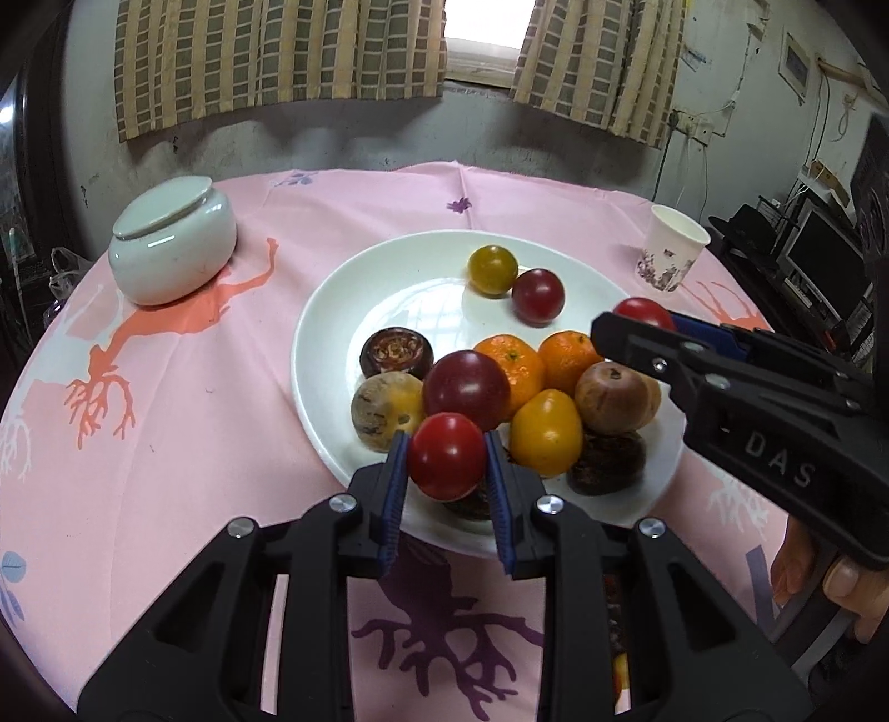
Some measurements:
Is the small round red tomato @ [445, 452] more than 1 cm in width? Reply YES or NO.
YES.
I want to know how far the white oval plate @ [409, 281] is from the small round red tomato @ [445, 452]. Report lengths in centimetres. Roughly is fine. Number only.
18
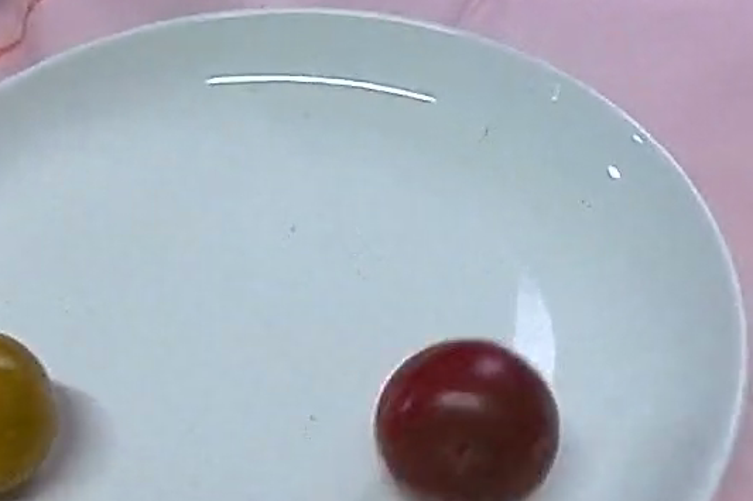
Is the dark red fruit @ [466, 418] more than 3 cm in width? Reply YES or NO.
YES.
